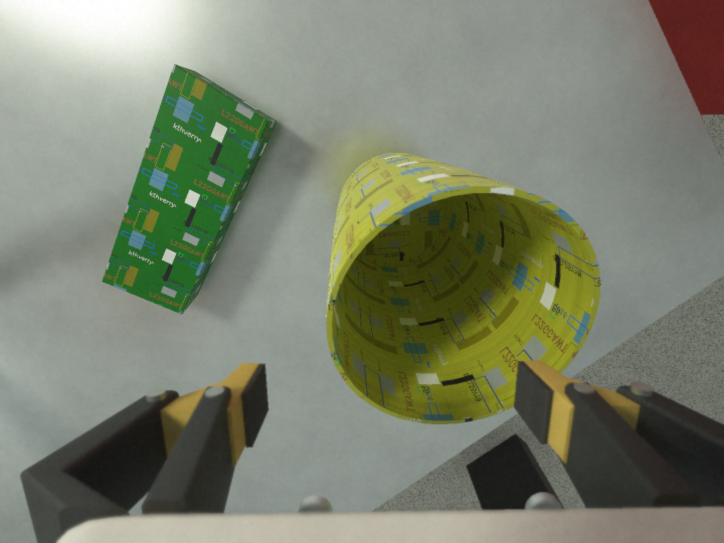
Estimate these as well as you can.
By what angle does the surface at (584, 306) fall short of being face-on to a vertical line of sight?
90°
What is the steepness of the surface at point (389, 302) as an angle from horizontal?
88°
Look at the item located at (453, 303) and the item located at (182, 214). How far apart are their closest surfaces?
8 centimeters
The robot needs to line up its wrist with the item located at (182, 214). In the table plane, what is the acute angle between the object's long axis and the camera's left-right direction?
59°
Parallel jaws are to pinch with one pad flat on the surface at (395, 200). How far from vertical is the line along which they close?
90°
